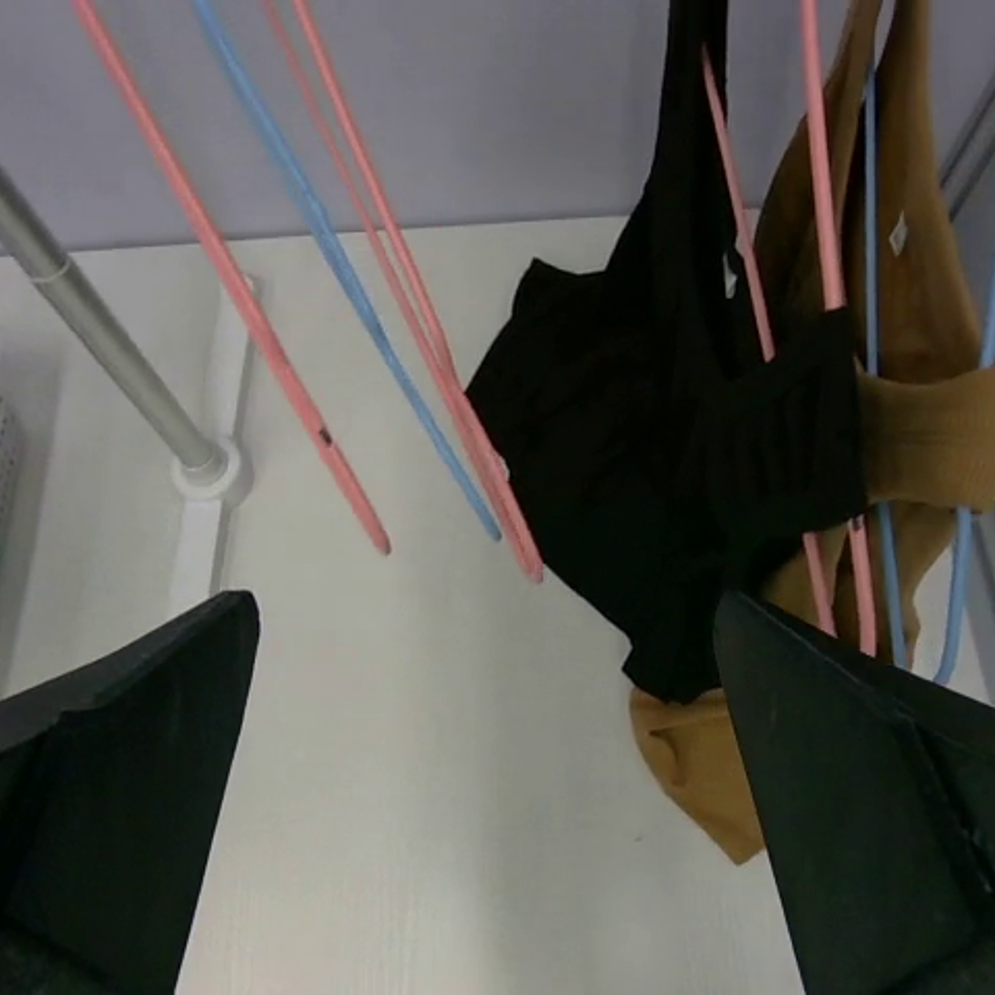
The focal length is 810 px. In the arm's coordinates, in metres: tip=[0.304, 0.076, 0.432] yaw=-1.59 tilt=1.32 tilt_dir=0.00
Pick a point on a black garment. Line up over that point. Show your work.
Black garment: pixel (741, 446)
Where the gripper would land: (545, 818)
Offset right in the image ≈ 0.093 m
Offset up in the image ≈ 0.123 m
Image right, in the arm's axes = (cos(yaw), sin(yaw)) = (cos(-1.59), sin(-1.59)) = (-0.019, -1.000)
Image up, in the arm's axes = (-sin(yaw), cos(yaw)) = (1.000, -0.019)
Move = offset right × image right + offset up × image up = 0.093 × (-0.019, -1.000) + 0.123 × (1.000, -0.019) = (0.121, -0.095) m
Target = tip + move = (0.304, 0.076) + (0.121, -0.095) = (0.425, -0.019) m
Distance to move = √(0.121² + (-0.095)²) = 0.154 m
Lined up before moving (within 0.02 m)? 0.154 ≥ 0.02, so no
